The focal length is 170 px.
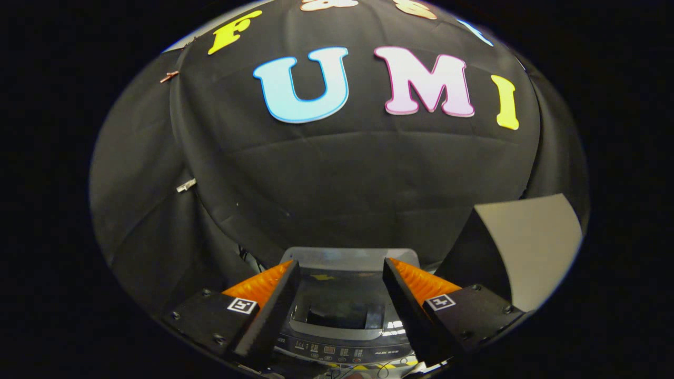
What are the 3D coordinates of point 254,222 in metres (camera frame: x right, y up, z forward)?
(-0.454, -0.156, 0.813)

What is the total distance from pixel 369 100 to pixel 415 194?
45.5cm

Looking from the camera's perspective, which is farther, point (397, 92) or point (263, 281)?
point (397, 92)

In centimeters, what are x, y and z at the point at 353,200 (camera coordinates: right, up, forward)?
(4.7, -1.8, 70.4)

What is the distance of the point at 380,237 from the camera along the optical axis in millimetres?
823

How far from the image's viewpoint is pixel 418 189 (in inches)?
25.90

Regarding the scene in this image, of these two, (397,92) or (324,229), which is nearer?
(397,92)

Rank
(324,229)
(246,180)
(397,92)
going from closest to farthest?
(397,92) → (246,180) → (324,229)

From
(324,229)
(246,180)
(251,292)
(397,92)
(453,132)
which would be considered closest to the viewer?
(251,292)

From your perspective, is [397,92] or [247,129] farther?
[247,129]

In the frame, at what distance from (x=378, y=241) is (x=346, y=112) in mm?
695

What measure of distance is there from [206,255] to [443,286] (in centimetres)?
102.4

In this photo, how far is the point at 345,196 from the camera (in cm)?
69.5

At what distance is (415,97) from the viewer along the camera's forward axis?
45.1cm

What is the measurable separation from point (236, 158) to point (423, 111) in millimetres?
745

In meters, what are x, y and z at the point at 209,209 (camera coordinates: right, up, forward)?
(-0.664, -0.074, 0.680)

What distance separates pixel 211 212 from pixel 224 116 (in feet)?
1.757

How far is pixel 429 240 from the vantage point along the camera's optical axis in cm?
82.7

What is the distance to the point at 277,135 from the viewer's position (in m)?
0.551

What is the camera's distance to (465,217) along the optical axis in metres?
0.728

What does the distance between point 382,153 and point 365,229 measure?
410mm

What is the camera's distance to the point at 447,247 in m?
0.869

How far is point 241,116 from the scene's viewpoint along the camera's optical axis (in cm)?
49.9
